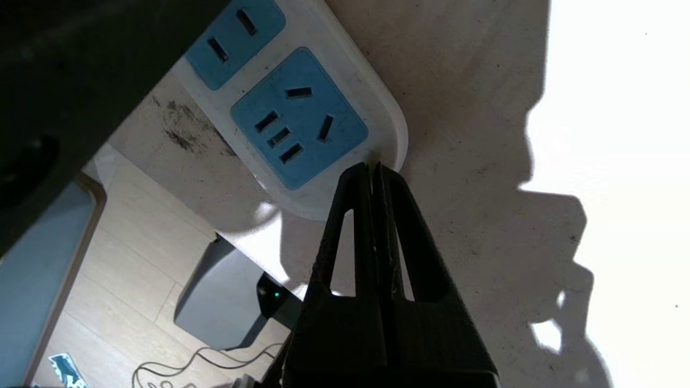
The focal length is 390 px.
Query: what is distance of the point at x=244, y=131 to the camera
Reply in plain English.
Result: Seen from the camera, the point at x=244, y=131 lies at a depth of 14.8 centimeters.
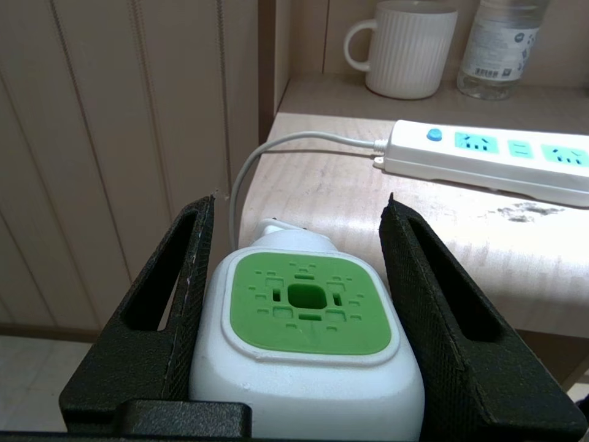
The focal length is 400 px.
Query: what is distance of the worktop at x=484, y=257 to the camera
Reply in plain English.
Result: Seen from the camera, the worktop at x=484, y=257 lies at a depth of 28.4 centimeters.
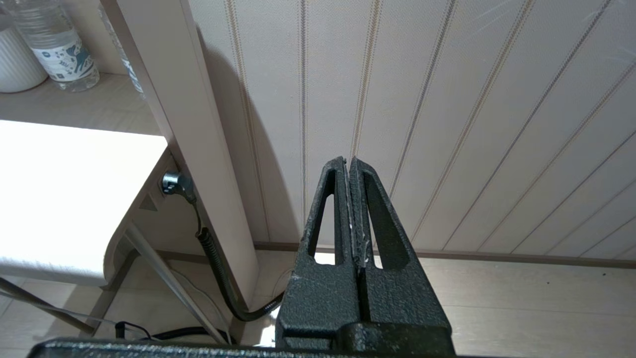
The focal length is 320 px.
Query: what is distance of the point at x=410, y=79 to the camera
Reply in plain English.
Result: Seen from the camera, the point at x=410, y=79 lies at a depth of 56.6 centimeters.
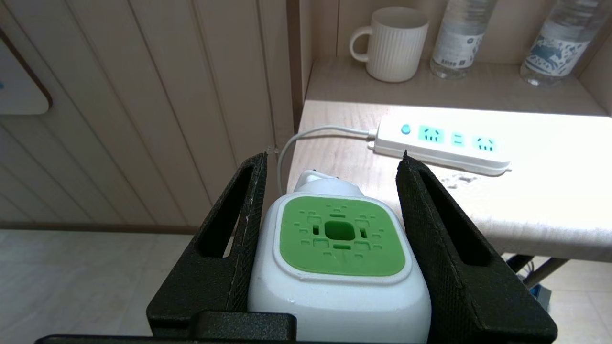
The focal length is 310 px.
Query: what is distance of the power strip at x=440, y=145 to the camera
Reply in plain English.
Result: Seen from the camera, the power strip at x=440, y=145 lies at a depth of 38.9 centimeters.
